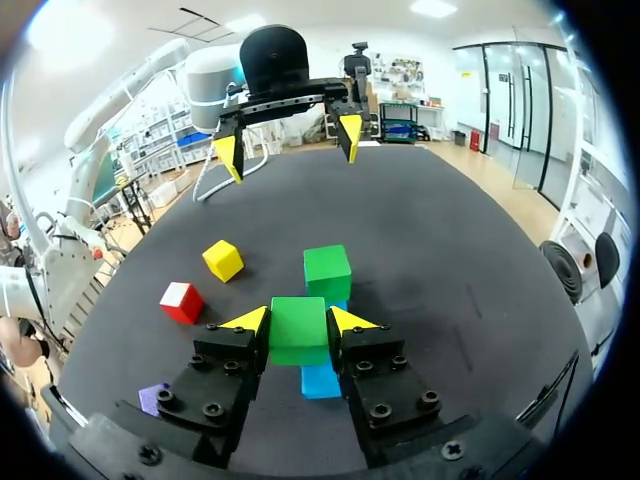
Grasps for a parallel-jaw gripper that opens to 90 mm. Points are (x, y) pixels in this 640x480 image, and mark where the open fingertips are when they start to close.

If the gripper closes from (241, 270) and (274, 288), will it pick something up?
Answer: No

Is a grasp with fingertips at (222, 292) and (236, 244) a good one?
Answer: Yes

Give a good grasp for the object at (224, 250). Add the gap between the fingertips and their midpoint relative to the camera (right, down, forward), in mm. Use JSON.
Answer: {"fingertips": [[193, 272], [262, 258]], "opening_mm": 88, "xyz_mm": [-91, 38, 226]}

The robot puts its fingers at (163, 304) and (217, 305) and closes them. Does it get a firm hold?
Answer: Yes

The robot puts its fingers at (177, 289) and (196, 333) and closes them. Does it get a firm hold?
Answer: Yes

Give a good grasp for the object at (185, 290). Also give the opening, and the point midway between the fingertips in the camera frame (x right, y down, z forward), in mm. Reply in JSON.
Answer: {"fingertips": [[186, 328], [201, 291]], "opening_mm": 46, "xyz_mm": [-112, 76, 180]}

